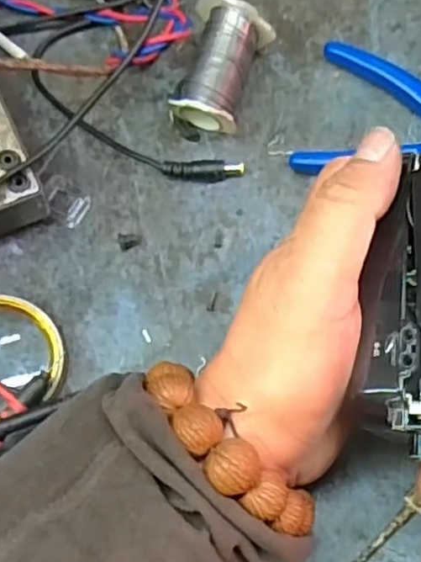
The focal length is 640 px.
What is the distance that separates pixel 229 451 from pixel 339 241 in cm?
8.1

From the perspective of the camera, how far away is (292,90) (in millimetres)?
396

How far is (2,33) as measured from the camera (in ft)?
1.40

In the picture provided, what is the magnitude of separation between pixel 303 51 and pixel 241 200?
103 millimetres

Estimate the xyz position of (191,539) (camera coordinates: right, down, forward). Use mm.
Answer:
(-7, 84, 202)

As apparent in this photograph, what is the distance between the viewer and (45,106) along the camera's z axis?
0.41 meters

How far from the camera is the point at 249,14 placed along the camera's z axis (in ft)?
1.24

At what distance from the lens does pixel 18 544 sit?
0.700 feet

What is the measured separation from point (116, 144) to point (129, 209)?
0.04 meters

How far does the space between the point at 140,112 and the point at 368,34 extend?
0.14m

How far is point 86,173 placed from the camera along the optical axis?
390 mm

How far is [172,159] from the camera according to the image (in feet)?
1.27

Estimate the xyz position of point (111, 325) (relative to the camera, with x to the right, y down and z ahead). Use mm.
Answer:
(-53, 25, 354)

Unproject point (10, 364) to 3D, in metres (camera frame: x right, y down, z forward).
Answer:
(-0.104, 0.046, 0.349)

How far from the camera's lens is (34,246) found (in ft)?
1.24

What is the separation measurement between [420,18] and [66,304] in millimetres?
268

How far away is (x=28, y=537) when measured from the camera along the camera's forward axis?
0.21 m

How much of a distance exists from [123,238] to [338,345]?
0.586ft
